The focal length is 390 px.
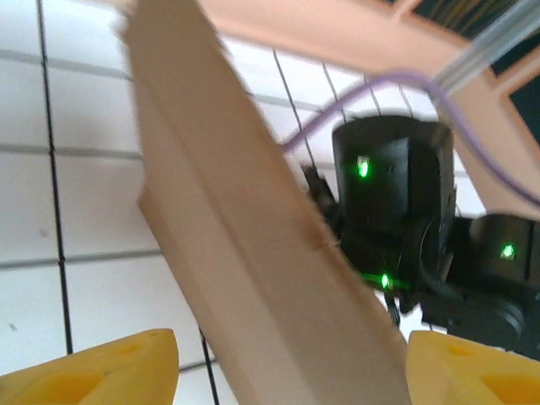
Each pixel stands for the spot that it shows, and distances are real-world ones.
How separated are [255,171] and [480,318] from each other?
16.1 cm

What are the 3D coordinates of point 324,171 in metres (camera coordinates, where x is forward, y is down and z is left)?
(0.518, -0.041, -0.072)

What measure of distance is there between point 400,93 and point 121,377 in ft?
2.51

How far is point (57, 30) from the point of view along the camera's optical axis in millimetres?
401

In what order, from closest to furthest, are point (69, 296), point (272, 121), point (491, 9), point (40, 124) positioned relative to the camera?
point (69, 296), point (40, 124), point (272, 121), point (491, 9)

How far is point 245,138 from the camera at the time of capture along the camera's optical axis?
0.16m

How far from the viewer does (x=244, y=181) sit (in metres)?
0.16

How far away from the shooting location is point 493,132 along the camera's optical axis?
30.14 inches

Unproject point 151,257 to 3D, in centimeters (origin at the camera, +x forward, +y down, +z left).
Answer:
(34.3, 4.8, 10.2)

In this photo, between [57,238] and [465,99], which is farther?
[465,99]

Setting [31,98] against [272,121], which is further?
[272,121]

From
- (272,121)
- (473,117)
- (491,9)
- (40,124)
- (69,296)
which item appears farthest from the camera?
(473,117)

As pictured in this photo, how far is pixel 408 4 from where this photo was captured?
2.048ft

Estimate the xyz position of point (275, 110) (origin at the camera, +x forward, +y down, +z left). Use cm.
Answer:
(52.2, -12.2, -0.8)

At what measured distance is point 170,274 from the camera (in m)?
0.34

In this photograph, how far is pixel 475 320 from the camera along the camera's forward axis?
8.67 inches

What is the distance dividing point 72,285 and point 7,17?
0.27 m

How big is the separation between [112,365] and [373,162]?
182mm

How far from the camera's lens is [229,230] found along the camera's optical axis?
0.582 ft

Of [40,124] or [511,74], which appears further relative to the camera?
[511,74]

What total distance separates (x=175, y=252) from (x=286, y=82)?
33.5 cm

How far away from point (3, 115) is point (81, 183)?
83mm

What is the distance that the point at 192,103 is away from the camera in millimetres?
171
